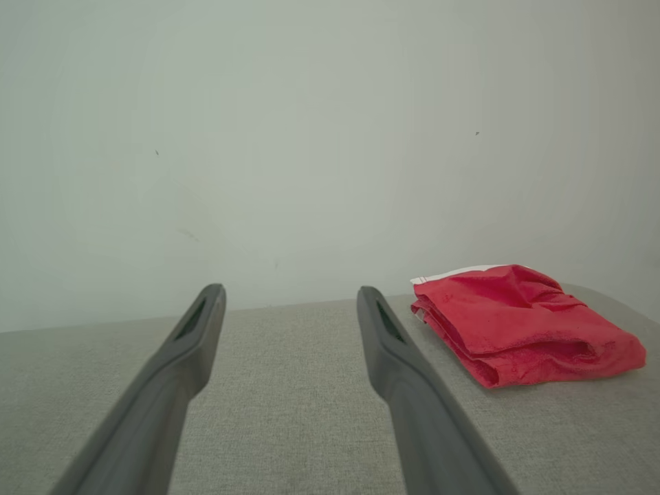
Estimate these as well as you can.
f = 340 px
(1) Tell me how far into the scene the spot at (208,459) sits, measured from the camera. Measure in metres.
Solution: 0.230
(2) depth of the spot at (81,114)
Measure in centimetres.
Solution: 55.0
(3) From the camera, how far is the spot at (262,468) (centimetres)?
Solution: 22.2
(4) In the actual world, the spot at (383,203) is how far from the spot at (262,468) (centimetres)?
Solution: 46.9
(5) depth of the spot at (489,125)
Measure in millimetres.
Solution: 574
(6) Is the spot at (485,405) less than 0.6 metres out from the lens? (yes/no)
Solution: Yes
